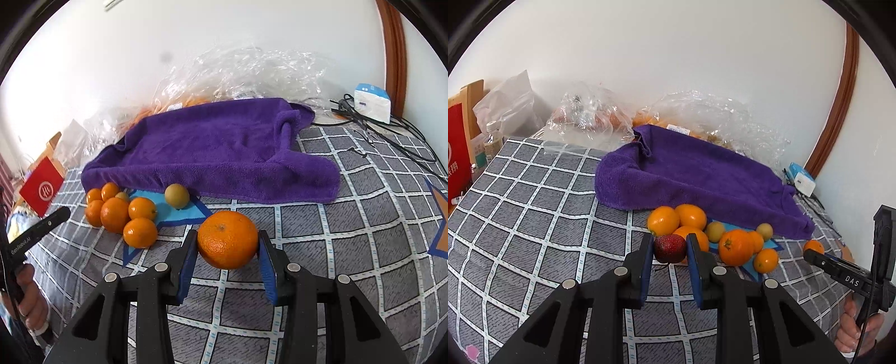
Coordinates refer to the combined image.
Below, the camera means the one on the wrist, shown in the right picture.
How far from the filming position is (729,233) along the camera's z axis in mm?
177

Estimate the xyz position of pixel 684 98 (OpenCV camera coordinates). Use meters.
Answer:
(0.038, -0.245, 0.389)

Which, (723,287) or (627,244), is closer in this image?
(723,287)

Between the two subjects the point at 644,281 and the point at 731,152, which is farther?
the point at 731,152

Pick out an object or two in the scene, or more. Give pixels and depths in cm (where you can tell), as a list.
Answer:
- red box (456, 157)
- small dark red fruit (670, 248): 10.6 cm
- purple towel (694, 173): 30.0 cm

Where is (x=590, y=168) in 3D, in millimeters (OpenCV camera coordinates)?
(-115, -37, 231)

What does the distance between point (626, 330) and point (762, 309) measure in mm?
96

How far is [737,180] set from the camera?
341 millimetres

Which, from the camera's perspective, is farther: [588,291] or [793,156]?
[793,156]

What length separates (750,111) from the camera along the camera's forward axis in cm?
46.7

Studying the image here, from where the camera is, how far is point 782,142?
1.396ft

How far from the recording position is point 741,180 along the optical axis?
345 millimetres

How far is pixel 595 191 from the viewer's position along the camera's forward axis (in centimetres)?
18.5

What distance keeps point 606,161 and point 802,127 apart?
0.708 metres

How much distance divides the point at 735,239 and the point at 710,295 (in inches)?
4.43

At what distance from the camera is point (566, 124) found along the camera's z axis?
256mm

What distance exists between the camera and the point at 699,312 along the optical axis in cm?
12.2

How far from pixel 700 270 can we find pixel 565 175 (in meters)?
0.212
